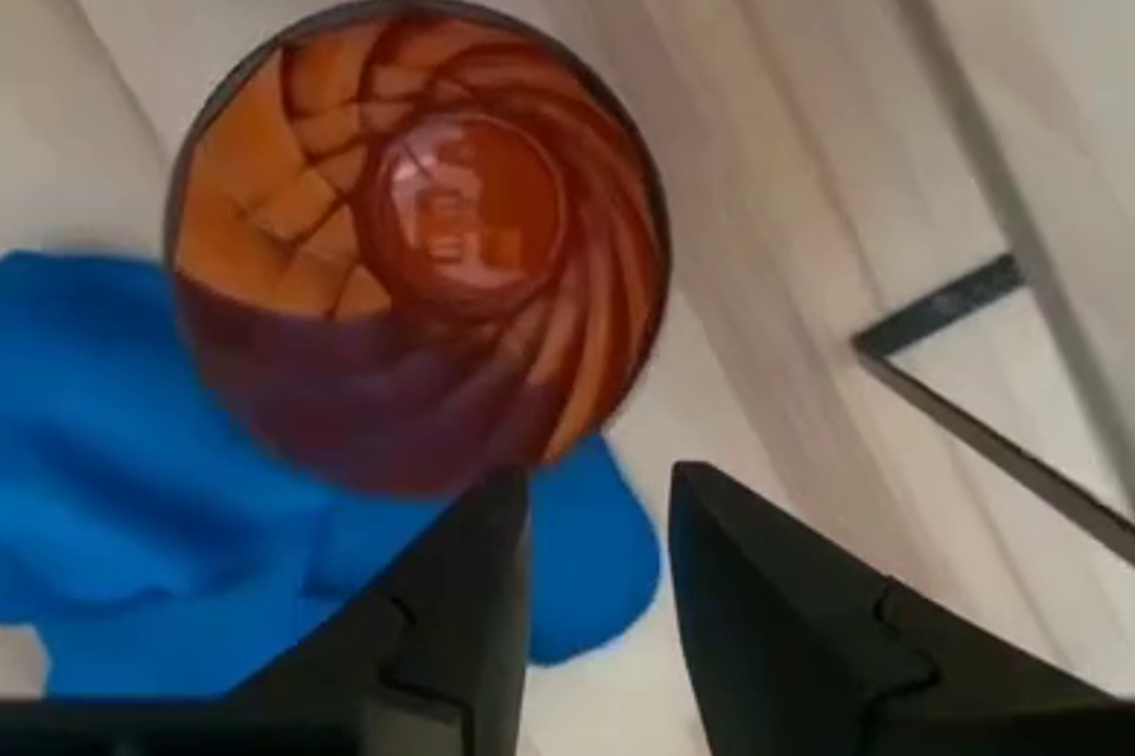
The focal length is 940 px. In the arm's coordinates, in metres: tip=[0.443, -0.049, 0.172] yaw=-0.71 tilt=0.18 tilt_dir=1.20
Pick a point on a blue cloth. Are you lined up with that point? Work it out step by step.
Blue cloth: pixel (176, 553)
Where the gripper would land: (603, 380)
Offset right in the picture ≈ -0.116 m
Offset up in the picture ≈ -0.071 m
Picture right, in the arm's axes = (cos(yaw), sin(yaw)) = (cos(-0.71), sin(-0.71)) = (0.758, -0.652)
Picture up, in the arm's axes = (-sin(yaw), cos(yaw)) = (0.652, 0.758)
Move = offset right × picture right + offset up × picture up = -0.116 × (0.758, -0.652) + (-0.071) × (0.652, 0.758) = (-0.134, 0.022) m
Target = tip + move = (0.443, -0.049) + (-0.134, 0.022) = (0.309, -0.027) m
Length of the move = √((-0.134)² + 0.022²) = 0.136 m
Lined up (within 0.02 m)? 0.136 ≥ 0.02, so no
